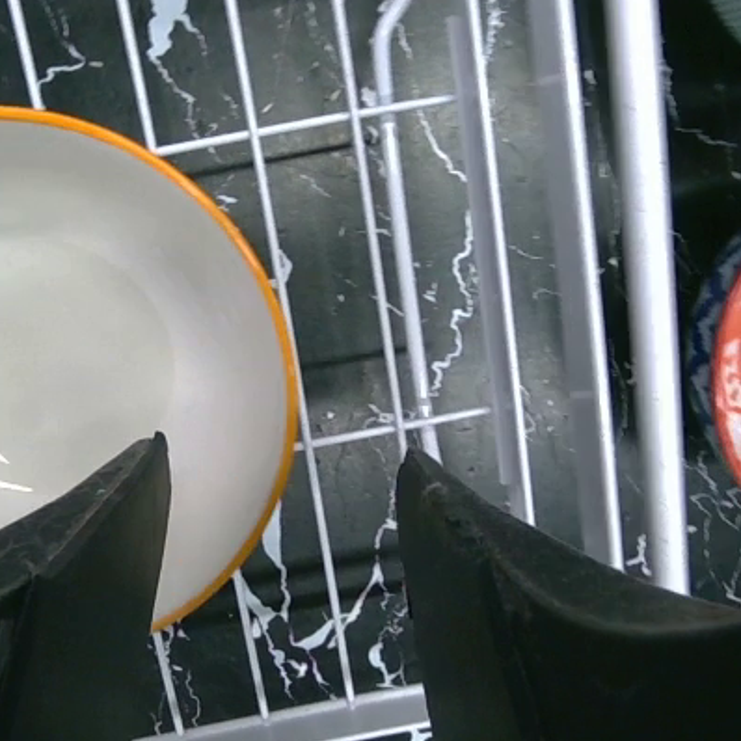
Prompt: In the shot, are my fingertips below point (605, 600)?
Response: No.

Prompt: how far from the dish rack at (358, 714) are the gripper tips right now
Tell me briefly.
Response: Something like 11.0 cm.

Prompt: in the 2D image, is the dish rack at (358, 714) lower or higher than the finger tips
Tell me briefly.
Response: The dish rack at (358, 714) is lower in the 2D image.

